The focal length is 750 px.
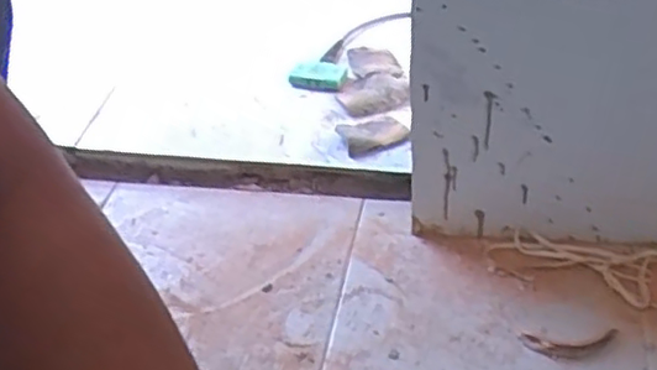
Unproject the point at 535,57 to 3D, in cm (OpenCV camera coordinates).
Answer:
(19.1, -11.7, 69.0)

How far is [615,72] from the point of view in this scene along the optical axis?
2.273 feet

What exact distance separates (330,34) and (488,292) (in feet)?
3.440

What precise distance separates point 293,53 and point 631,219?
1136 millimetres

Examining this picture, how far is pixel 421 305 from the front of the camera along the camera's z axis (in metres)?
0.759

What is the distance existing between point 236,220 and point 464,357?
0.332 m

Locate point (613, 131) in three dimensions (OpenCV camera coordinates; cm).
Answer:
(28.4, -5.3, 73.3)

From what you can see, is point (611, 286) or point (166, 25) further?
point (166, 25)

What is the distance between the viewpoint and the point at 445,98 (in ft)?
2.414

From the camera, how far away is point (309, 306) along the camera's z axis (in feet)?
2.537

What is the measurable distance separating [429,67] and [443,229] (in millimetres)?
201

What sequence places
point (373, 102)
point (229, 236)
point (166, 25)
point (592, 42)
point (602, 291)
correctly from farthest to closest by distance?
point (166, 25), point (373, 102), point (229, 236), point (602, 291), point (592, 42)

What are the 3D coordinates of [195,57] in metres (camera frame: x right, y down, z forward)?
(-0.318, -0.306, 1.911)

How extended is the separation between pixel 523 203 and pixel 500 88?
0.467 feet

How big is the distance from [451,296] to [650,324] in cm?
20.1

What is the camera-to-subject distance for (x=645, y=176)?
75.7 cm

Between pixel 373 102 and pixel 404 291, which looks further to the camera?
pixel 373 102

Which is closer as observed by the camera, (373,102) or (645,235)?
(645,235)

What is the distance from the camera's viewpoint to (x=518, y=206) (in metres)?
0.797

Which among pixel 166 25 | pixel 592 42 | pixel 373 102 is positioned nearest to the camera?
pixel 592 42

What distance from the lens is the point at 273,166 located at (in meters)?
0.953

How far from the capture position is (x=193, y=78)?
6.346 ft

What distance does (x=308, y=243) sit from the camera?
853mm
